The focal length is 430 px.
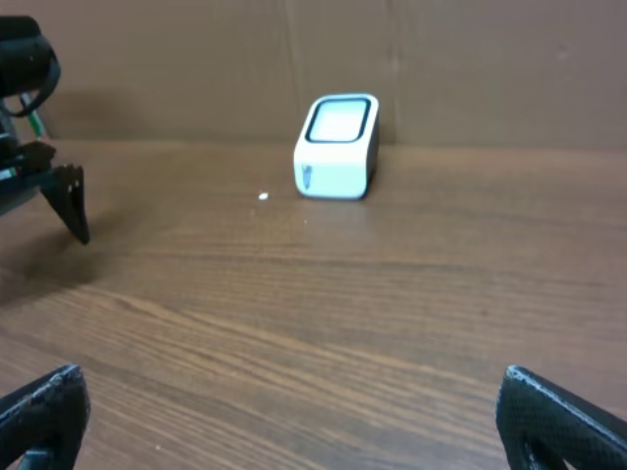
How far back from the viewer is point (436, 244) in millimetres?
424

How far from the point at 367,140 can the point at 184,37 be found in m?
0.384

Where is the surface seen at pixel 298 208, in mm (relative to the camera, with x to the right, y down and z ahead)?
(-19, -33, 517)

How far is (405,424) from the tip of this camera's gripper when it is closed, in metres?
0.210

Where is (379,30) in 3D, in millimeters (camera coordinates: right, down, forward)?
(85, -267, 555)

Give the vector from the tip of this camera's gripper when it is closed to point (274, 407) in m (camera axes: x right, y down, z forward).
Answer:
(-0.022, 0.087, 0.202)

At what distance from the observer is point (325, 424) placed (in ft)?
0.924

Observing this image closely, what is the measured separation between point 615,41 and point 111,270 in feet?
1.991

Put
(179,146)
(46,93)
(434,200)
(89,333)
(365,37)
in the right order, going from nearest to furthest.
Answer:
(89,333) < (46,93) < (434,200) < (365,37) < (179,146)

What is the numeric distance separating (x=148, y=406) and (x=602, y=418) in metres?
0.309

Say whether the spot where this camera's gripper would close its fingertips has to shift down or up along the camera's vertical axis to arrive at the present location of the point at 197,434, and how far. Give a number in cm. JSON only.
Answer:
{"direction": "down", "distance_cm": 10.2}

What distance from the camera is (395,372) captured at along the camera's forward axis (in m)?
0.308

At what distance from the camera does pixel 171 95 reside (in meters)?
0.748

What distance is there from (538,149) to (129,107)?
70.3 cm

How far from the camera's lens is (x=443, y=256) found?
1.335 feet

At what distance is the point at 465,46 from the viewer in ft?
1.734

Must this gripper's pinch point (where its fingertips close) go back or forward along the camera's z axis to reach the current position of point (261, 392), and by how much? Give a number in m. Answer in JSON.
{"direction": "forward", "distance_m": 0.213}

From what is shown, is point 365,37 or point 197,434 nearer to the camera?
point 197,434

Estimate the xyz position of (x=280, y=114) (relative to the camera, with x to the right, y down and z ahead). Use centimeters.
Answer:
(-5.5, -19.5, 68.2)

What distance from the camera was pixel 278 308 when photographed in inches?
14.88

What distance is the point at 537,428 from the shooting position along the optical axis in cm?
8.3

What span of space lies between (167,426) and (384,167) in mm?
411

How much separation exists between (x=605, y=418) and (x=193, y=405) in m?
0.288

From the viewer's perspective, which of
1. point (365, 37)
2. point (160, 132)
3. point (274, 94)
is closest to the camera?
point (365, 37)

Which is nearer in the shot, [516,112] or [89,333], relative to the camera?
[89,333]

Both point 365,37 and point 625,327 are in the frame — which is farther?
point 365,37

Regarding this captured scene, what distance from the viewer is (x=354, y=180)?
49.9cm
